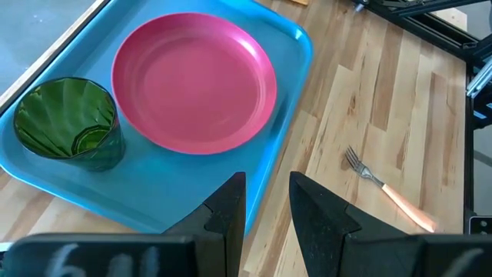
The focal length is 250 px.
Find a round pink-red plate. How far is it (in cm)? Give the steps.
Location: (195, 83)
Opposite edges: (112, 83), (275, 83)
Size in pixels = 275 - 112 = 163 px
True size ≈ 24.7 cm
Distance from the camera = focal length * true size / size in pixels = 250 * 24.7 / 163 = 37.9 cm
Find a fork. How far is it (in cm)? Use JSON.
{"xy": [416, 214], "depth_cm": 43.6}
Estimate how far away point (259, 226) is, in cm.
37.0
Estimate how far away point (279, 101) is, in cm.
44.9
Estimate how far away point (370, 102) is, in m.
0.506
